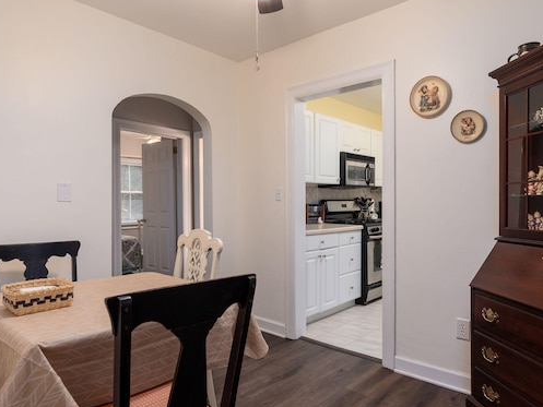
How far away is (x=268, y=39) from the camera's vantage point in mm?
3121

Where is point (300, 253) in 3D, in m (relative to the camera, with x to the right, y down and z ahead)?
(0.27, 0.45, 3.25)

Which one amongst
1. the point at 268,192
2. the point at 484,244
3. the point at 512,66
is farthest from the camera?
the point at 268,192

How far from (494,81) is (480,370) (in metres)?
1.62

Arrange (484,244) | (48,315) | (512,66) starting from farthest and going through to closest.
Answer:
(484,244) → (512,66) → (48,315)

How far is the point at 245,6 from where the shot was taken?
8.49 feet

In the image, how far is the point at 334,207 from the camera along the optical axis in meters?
4.75

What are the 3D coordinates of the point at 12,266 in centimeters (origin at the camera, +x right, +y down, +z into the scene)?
(-156, 39, 235)

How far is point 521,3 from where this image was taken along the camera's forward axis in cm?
197

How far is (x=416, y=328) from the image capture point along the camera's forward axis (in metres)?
2.41

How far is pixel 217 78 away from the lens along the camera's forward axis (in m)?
3.51

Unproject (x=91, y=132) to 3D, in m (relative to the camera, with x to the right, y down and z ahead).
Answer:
(-1.26, -0.50, 2.69)

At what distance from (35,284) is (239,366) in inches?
47.1

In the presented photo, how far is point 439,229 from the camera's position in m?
2.30

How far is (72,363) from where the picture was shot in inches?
47.0

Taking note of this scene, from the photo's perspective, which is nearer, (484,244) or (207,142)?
(484,244)

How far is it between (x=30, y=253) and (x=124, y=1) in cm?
176

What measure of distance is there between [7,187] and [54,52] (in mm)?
920

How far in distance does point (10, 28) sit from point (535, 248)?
10.4 ft

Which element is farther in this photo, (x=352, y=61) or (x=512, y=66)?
(x=352, y=61)

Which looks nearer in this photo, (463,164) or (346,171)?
(463,164)

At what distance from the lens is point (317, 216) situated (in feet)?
15.0

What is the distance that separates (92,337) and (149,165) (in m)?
3.89
